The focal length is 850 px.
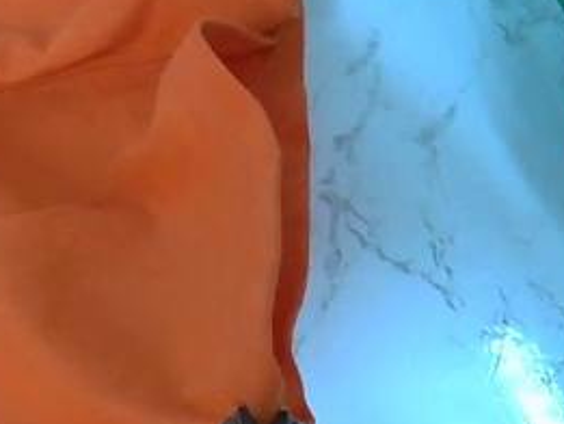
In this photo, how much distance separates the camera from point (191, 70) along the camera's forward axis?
257mm

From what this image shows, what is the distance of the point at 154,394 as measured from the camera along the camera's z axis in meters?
0.255

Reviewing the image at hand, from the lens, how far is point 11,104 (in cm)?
29.3

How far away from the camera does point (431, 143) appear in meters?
0.277

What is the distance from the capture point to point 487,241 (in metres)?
0.270

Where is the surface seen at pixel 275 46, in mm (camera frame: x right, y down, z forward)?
(-2, -52, 277)

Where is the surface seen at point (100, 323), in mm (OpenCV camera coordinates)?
(-57, 35, 265)

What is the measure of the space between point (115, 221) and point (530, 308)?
0.135 metres

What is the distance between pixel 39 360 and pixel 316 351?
0.089 metres

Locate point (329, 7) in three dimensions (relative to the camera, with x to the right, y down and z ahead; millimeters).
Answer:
(16, -66, 289)

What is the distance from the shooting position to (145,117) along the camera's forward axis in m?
0.280

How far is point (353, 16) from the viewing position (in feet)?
0.942

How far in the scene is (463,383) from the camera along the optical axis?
26.5cm

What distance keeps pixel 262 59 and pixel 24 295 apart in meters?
0.107

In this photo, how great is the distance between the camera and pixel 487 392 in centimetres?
26.4

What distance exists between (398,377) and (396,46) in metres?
0.107

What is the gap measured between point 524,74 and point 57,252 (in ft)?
0.523

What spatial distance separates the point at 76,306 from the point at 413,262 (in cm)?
10.9
